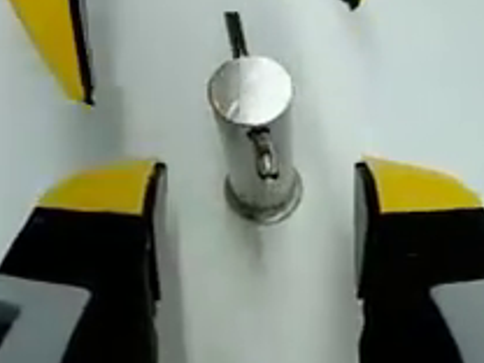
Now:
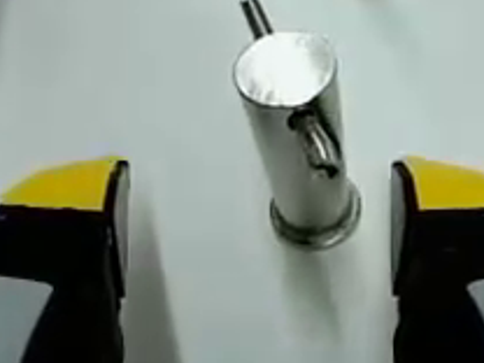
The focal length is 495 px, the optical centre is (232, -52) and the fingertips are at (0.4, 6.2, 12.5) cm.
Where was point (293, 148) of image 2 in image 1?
[248, 151]
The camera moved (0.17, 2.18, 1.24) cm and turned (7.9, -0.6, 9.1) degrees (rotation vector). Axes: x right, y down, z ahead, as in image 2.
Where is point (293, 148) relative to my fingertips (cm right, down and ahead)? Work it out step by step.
Match in image 1: (248, 151)
Lens distortion: large, but it has little effect on this depth
Corrected for the turn = (248, 151) rotated by (-7.9, 0.6, -9.1) degrees = (294, 230)
Disparity in y = 230 - 148 = 82 px
Pixels from centre = 230 - (-52) = 282 px
Depth = (focal length * move down - pixels from centre * move ahead) / disparity = (495 * 2.18 - 282 * 1.24) / 82 = (1079.1 - 349.68) / 82 = 729.42 / 82 = 8.9 cm
Right of the camera ≈ 1.2 cm
Down from the camera ≈ 3.8 cm
From the fingertips = (right, down, depth) - fingertips = (1.2, 3.8, 8.9) - (0.4, 6.2, 12.5) = (0.8, -2.4, -3.6) cm
Is that point where the fingertips would close? no
